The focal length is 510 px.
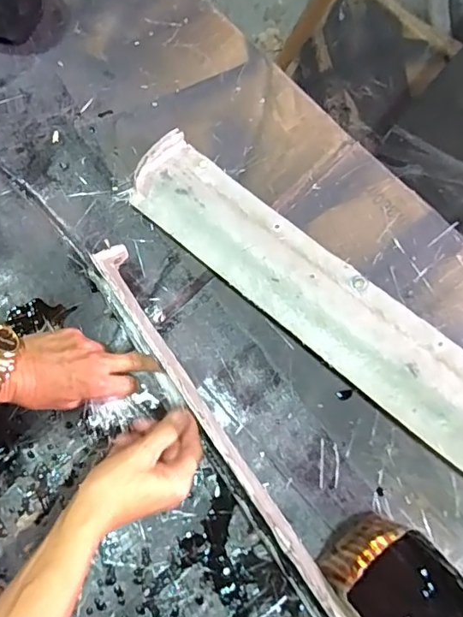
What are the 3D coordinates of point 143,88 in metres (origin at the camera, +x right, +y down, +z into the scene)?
(-0.117, -0.289, 0.640)

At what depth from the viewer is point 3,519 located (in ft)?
1.73

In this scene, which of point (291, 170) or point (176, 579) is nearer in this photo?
point (176, 579)

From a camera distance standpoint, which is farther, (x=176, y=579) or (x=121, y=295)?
(x=176, y=579)

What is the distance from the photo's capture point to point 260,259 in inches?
23.41

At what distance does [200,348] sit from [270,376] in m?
0.09

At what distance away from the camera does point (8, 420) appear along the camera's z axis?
53.6 centimetres

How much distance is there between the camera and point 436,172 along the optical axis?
1153 mm

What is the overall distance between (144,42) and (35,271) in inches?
13.38

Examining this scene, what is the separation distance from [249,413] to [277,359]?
7.1 cm

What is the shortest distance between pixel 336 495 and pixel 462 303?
0.27 m

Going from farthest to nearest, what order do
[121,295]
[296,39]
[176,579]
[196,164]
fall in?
[296,39] → [196,164] → [176,579] → [121,295]

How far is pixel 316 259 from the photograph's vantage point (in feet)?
2.03

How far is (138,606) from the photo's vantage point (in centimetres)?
54.4

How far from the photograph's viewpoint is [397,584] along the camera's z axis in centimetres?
59.0

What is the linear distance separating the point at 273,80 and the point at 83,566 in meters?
0.60

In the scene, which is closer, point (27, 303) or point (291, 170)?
point (27, 303)

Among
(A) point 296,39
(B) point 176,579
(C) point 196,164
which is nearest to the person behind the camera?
(B) point 176,579

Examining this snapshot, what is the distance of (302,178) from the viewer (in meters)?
0.66

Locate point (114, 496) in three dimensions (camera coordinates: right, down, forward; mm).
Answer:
(-100, 153, 425)

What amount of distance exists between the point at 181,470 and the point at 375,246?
1.200ft

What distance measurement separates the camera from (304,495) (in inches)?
23.74

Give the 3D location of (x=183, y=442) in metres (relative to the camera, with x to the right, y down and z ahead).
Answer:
(-0.049, 0.123, 0.490)
